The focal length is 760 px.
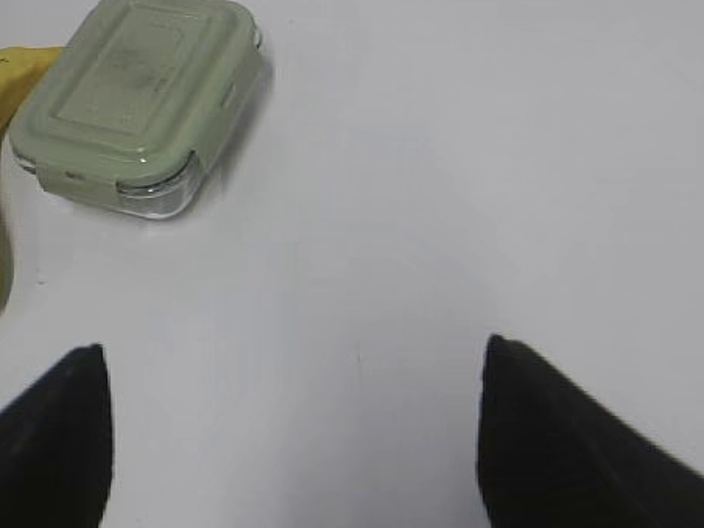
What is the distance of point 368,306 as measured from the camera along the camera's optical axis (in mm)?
386

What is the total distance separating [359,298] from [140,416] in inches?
4.73

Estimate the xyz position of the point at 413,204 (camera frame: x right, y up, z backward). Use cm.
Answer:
(3.4, 3.2, -42.0)

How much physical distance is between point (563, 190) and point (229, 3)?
21.3 centimetres

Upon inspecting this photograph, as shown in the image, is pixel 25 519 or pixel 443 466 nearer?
pixel 25 519

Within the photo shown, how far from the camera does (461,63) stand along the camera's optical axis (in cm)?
48.0

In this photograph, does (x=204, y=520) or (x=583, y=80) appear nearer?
(x=204, y=520)

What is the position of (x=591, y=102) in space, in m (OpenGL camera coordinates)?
(0.140, 0.095, -0.458)

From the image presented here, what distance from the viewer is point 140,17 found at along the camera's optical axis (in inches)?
16.61

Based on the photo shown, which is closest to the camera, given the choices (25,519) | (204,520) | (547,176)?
(25,519)

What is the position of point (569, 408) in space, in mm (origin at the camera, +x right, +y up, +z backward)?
(27, -18, -98)

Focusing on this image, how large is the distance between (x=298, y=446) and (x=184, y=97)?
184 millimetres

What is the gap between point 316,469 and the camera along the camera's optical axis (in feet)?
1.119

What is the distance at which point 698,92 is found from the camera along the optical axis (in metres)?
0.459

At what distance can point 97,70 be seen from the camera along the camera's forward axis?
0.399 m

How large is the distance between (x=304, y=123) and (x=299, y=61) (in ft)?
0.180

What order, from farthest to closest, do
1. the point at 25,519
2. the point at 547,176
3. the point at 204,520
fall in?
the point at 547,176 > the point at 204,520 > the point at 25,519

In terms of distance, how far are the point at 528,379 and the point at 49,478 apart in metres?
0.063

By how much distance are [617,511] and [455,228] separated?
337mm

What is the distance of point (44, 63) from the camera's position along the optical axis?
1.482ft

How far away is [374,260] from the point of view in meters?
0.400

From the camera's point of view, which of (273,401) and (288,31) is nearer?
(273,401)

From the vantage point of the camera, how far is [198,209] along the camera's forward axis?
421mm
